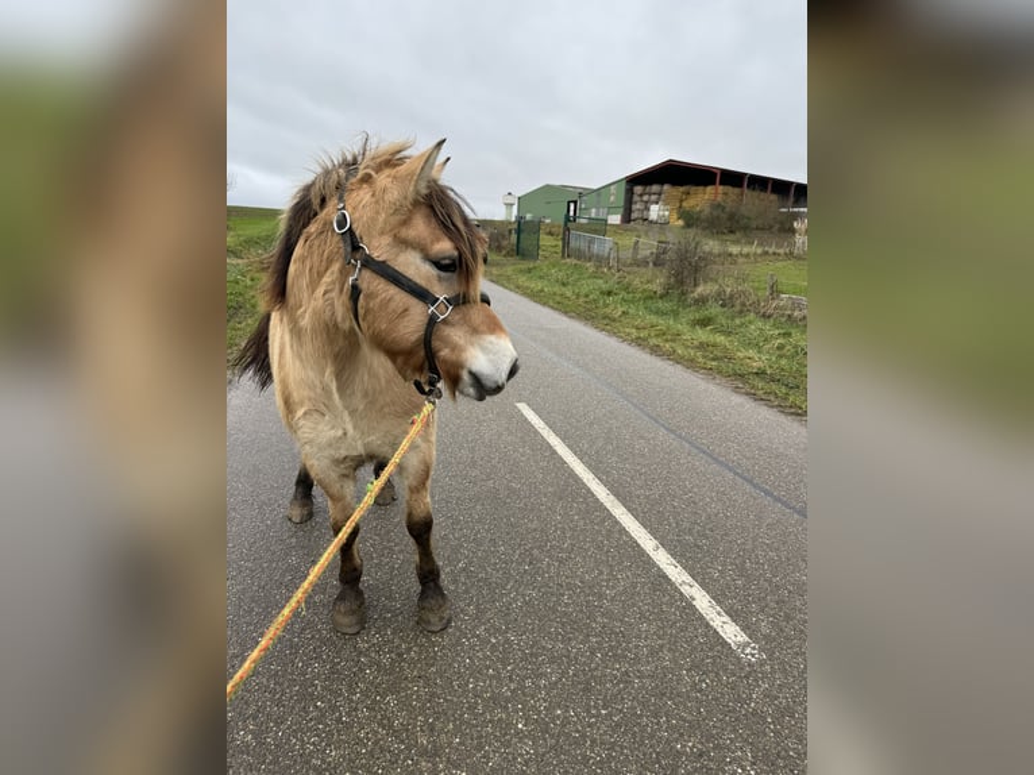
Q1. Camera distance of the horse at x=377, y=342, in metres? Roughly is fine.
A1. Approx. 1.94 metres

